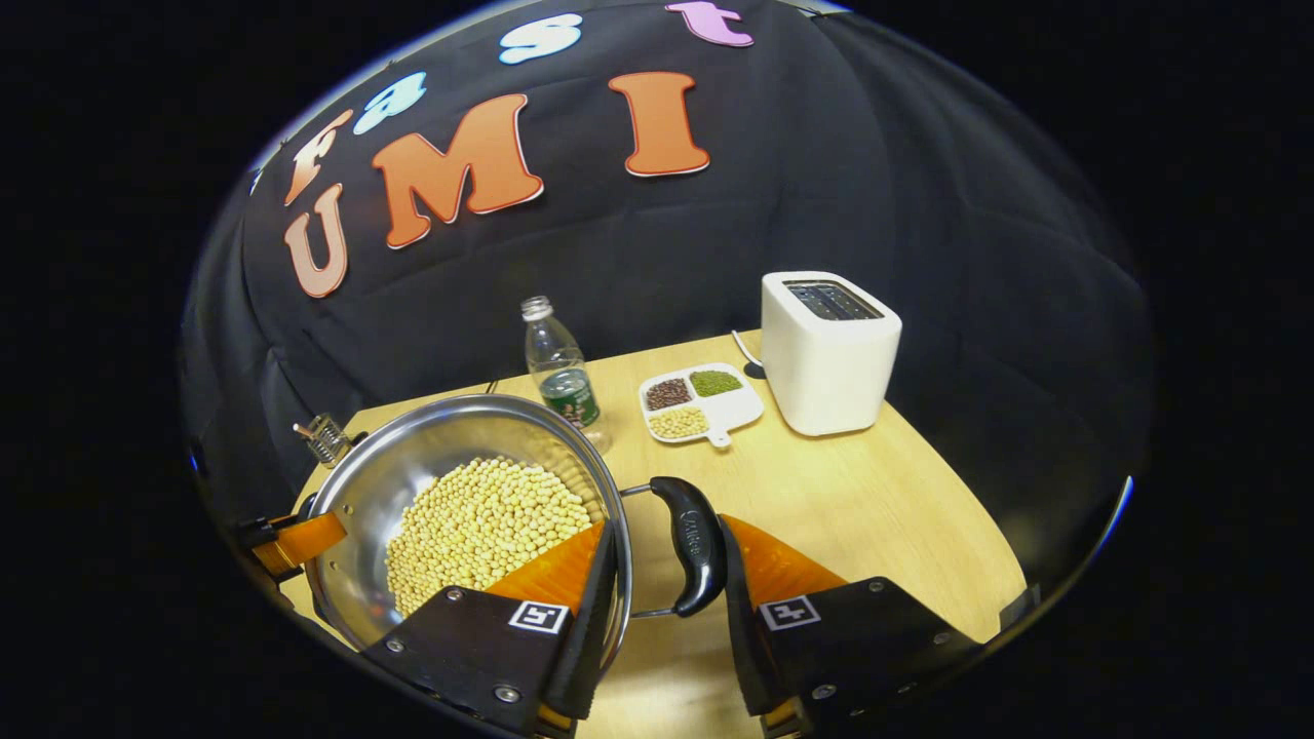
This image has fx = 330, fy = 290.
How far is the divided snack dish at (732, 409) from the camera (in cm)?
44.1
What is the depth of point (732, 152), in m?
0.500
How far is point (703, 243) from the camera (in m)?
0.612
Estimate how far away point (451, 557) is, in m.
0.158
